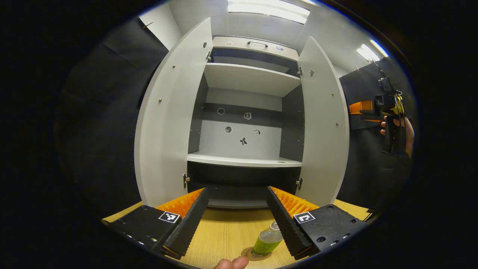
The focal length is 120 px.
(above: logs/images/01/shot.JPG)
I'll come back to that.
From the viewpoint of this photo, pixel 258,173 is 66.8 cm away.
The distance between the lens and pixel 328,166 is 29.5 cm.
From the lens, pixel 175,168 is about 26.3 cm away.
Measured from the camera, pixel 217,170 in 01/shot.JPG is 64.1 cm away.
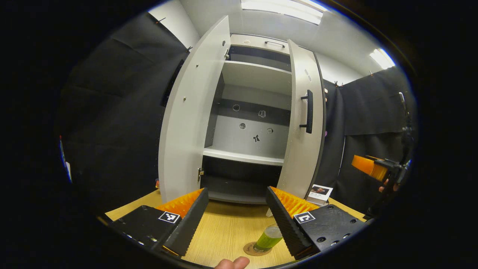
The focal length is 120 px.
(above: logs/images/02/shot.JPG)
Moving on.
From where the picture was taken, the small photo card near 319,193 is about 54.9 cm away.
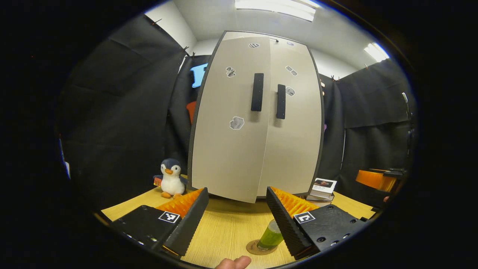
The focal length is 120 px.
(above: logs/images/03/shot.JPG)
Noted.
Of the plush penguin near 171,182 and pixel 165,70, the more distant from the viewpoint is pixel 165,70.
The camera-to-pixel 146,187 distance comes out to 69.6 cm.
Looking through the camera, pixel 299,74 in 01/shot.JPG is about 47.0 cm away.
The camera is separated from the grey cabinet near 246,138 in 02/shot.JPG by 69.9 cm.
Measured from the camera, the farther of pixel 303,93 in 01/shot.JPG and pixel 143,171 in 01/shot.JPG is pixel 303,93 in 01/shot.JPG.
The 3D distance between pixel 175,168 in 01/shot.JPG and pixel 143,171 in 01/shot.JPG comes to 13.7 cm.
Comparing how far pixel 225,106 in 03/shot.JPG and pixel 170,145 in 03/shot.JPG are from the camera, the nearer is pixel 225,106 in 03/shot.JPG.
